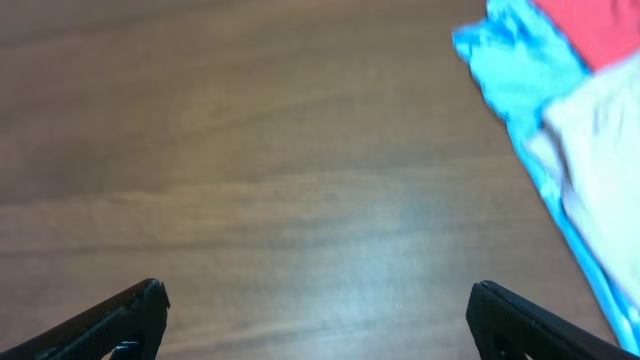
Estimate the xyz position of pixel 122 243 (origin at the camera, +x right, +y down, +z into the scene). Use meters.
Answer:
(-0.243, 0.081, 0.402)

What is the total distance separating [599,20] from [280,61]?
1.336ft

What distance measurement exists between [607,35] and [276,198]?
1.404ft

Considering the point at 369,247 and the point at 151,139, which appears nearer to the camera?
the point at 369,247

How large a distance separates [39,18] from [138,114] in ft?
1.210

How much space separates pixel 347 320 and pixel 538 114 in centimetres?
30.4

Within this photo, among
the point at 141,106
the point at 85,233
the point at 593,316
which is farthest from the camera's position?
the point at 141,106

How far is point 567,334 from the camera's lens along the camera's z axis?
62 mm

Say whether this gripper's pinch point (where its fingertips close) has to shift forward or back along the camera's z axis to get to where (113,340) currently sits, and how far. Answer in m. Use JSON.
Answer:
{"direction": "back", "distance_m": 0.023}

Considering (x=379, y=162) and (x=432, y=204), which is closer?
(x=432, y=204)

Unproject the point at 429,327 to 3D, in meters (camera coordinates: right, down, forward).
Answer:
(0.103, 0.136, 0.296)

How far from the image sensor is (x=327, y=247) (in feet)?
1.144

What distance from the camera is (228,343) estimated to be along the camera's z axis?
325 millimetres

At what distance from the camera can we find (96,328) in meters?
0.066

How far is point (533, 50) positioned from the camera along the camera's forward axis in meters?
0.393

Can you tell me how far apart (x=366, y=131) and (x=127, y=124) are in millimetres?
366

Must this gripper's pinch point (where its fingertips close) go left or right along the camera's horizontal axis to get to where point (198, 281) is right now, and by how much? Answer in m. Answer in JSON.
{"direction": "left", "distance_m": 0.132}

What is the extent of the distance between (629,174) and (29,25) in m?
0.987

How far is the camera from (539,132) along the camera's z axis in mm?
349

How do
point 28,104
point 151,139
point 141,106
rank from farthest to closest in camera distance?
point 28,104, point 141,106, point 151,139

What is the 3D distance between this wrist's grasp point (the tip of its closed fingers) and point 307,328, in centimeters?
24.9

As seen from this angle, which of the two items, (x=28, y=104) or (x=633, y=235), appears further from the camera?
(x=28, y=104)

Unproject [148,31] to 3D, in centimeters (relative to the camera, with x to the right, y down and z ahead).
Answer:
(-31.3, -27.3, 59.8)

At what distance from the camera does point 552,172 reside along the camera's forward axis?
326 millimetres

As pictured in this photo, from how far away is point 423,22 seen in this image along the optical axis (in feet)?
1.533

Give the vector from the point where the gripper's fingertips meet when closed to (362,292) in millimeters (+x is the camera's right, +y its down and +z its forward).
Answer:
(45, 78, 226)

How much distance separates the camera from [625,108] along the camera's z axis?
12.83 inches
